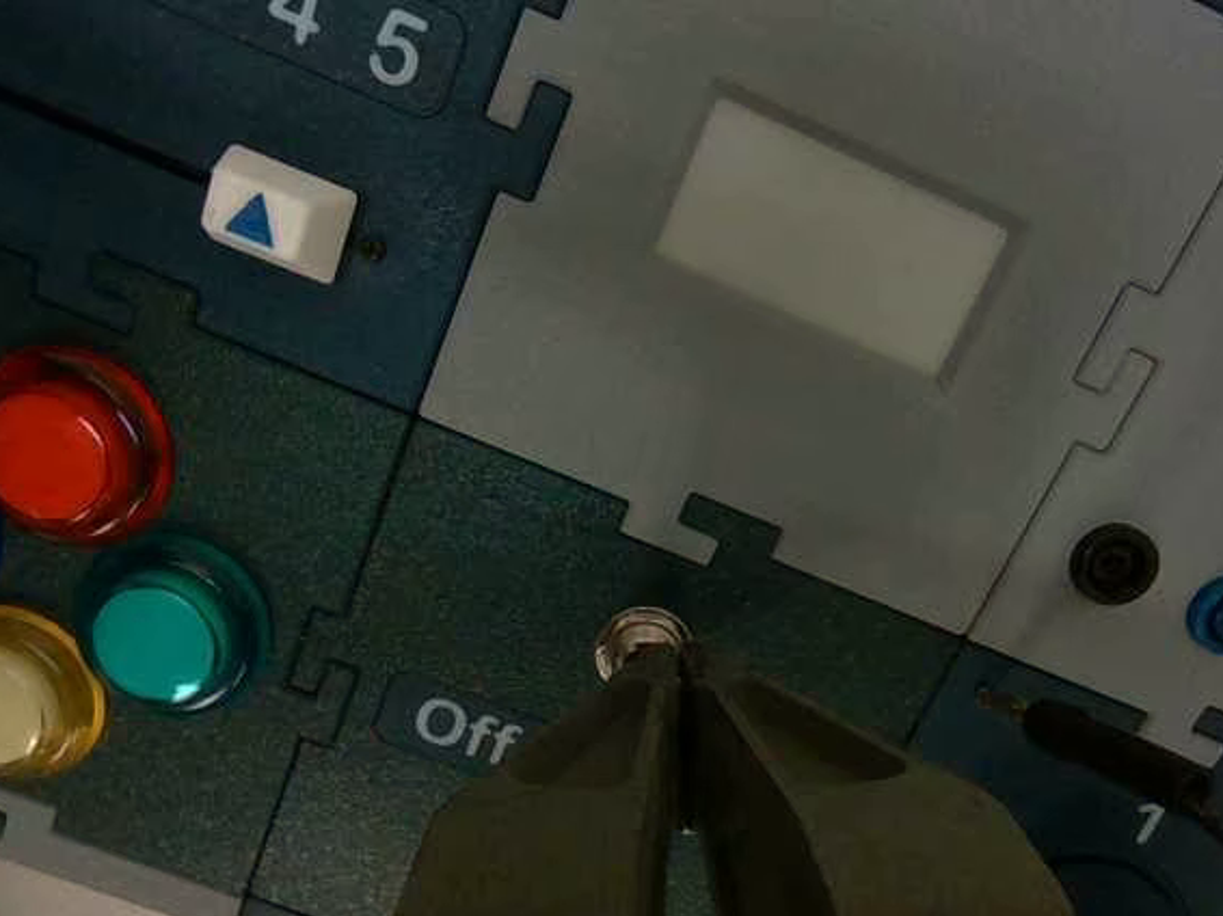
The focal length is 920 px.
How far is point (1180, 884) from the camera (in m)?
0.175
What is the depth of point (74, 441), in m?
0.143
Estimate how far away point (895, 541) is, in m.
0.156
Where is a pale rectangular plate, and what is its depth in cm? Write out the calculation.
Location: (832, 234)
Edges: (684, 172), (972, 305)
Size in the image = √((972 - 684)² + (305 - 172)²) = 317 px
Physical size ≈ 5.0 cm
Depth = focal length × physical size / size in the image = 920 × 5.0 / 317 = 14.5 cm
